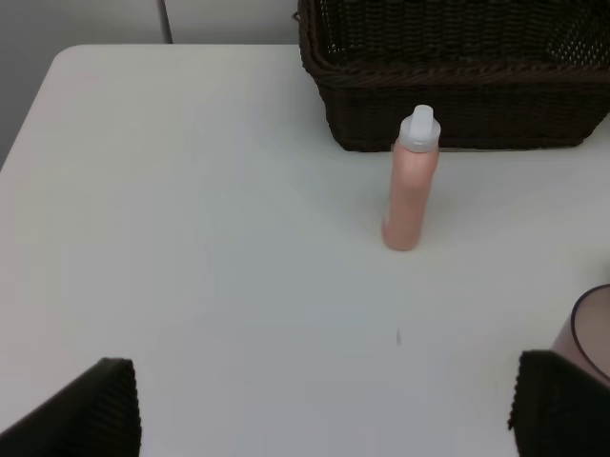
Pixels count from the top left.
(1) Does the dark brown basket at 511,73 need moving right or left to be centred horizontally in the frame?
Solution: left
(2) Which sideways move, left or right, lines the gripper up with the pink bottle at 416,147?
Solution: right
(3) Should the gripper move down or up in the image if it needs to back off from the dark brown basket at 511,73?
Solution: down
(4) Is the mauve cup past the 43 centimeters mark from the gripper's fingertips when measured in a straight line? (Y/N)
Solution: N
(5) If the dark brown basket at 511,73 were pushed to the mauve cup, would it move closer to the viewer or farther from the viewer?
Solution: closer
